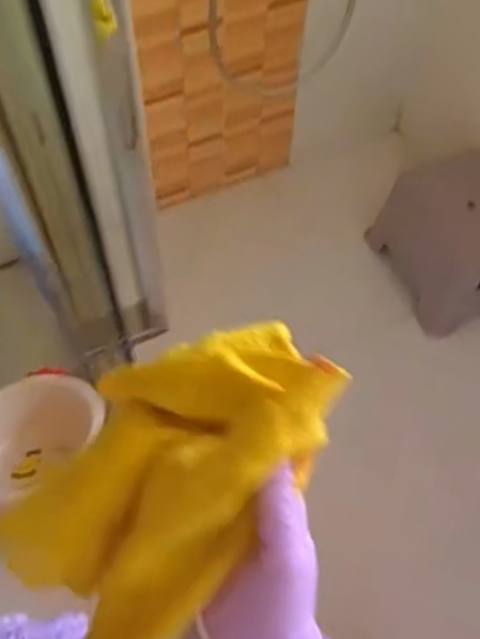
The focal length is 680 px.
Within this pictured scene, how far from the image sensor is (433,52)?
1.64m

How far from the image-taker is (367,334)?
1711 millimetres

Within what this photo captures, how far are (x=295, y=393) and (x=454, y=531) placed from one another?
138.1 centimetres

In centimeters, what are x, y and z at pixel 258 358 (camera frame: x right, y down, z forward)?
(0.9, 1.9, 32.2)

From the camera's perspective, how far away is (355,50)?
1732mm

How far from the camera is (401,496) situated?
1.60 meters

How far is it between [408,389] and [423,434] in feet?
0.37

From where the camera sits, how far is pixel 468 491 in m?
1.52

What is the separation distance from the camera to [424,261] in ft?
5.44

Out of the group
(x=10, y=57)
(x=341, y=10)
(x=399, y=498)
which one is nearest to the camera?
(x=10, y=57)

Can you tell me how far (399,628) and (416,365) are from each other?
610mm

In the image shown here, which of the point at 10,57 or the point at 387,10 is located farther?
the point at 387,10

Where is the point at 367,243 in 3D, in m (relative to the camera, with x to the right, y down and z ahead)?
(0.325, -0.193, 1.759)

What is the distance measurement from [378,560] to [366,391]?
15.97 inches

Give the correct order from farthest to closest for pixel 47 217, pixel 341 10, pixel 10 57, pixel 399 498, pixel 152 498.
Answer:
pixel 399 498
pixel 341 10
pixel 47 217
pixel 10 57
pixel 152 498

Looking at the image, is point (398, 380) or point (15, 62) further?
point (398, 380)

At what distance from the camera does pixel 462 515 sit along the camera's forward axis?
151.8 centimetres

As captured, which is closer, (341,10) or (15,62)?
(15,62)

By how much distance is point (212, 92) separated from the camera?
158.4 cm

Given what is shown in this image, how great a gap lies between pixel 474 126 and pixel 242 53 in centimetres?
57.3

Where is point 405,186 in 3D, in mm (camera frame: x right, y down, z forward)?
(403, -321, 1684)

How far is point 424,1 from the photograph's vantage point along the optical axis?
5.237 ft

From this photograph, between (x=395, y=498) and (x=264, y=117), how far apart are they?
985 mm
